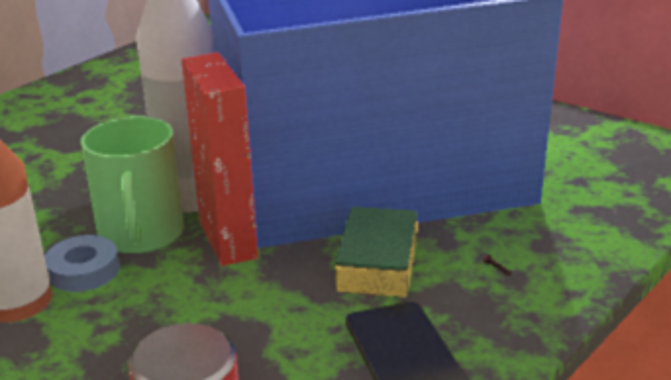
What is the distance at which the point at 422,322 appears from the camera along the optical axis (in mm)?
794

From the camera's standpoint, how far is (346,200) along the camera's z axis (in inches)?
36.07

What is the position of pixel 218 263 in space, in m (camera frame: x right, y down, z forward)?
(-0.113, 0.071, 0.892)

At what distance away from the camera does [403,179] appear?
0.922 metres

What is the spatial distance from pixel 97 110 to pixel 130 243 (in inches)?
14.49

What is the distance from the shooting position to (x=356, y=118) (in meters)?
0.876

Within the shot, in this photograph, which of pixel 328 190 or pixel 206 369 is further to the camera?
pixel 328 190

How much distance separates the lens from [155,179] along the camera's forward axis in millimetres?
884

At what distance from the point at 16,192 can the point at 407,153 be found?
0.369 m

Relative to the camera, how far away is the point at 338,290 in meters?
0.846

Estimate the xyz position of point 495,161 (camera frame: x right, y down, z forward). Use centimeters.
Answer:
(15.7, -2.8, 94.0)

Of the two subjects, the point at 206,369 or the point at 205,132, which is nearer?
the point at 206,369

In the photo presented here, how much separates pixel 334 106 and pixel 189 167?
182 mm

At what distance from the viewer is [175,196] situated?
91.8cm

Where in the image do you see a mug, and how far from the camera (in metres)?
(134, 183), 0.874 metres

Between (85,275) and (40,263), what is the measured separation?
0.155 ft

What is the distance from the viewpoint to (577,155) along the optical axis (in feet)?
3.510

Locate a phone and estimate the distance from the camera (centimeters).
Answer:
(412, 365), 74.5 centimeters

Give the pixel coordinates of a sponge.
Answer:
(377,251)
